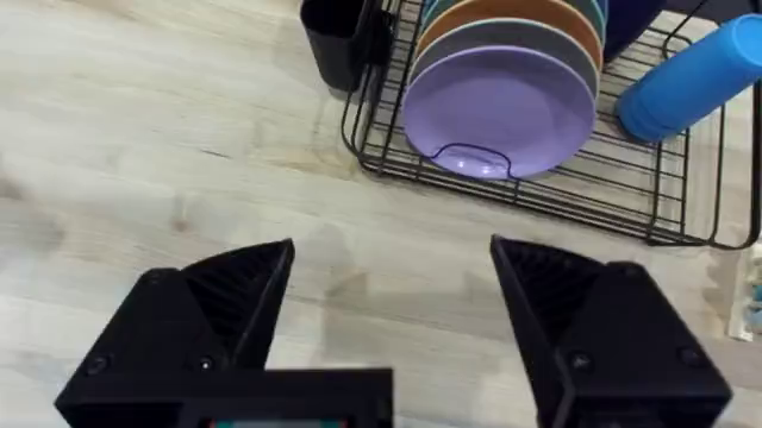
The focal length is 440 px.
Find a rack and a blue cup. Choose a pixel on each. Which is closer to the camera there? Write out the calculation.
Rack: at (393, 161), depth ≈ 47.5 cm
Blue cup: at (689, 77), depth ≈ 41.3 cm
Compare the depths: 41.3 < 47.5
Closer to the camera: blue cup
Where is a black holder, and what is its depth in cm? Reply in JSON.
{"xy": [339, 43], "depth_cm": 37.5}
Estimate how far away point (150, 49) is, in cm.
49.5
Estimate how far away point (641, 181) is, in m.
0.507
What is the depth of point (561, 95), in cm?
38.6
